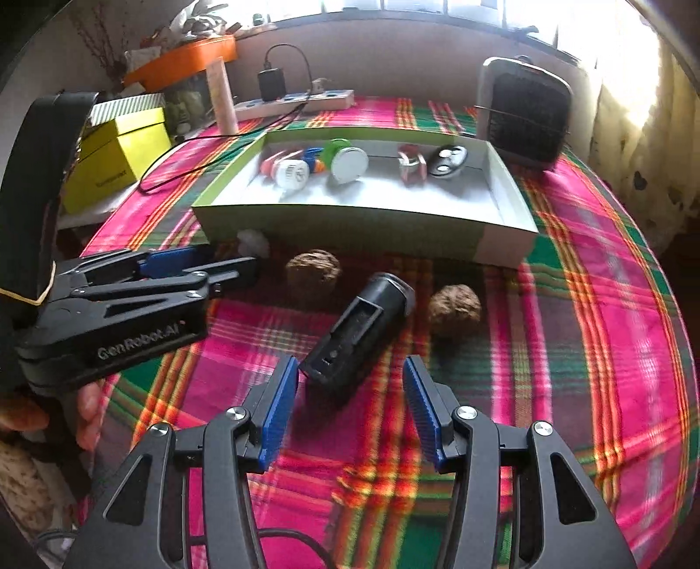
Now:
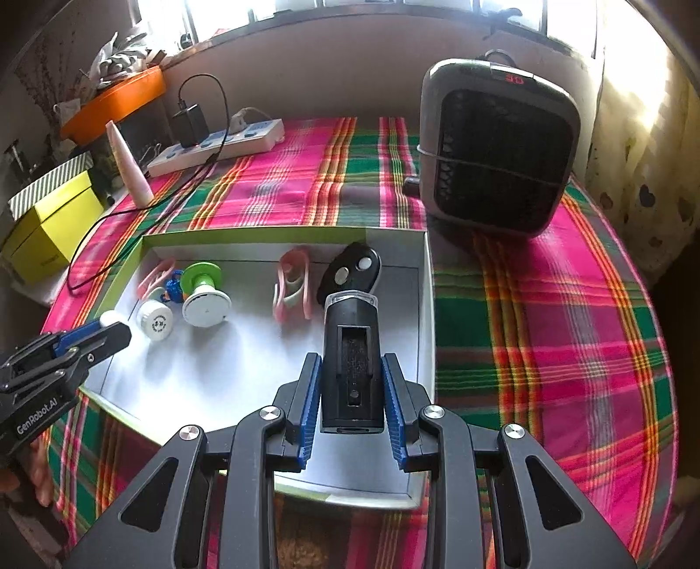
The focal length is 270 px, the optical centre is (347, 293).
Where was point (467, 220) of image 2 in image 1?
[507, 152]
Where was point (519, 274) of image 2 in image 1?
[543, 185]
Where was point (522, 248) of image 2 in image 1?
[543, 175]
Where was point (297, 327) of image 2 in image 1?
[415, 183]
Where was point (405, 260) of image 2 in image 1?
[474, 162]
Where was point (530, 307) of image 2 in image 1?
[553, 200]
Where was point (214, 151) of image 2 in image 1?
[300, 103]
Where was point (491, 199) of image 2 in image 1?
[522, 138]
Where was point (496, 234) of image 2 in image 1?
[525, 166]
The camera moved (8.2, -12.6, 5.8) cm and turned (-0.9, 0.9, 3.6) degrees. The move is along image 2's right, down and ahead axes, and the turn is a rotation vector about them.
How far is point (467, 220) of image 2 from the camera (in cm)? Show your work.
Same point in image 1: (507, 152)
Lens distortion: too large to triangulate
Estimated depth ≈ 18.8 cm
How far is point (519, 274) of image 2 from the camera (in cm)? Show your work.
Same point in image 1: (543, 185)
Lens distortion: too large to triangulate
Estimated depth ≈ 17.4 cm
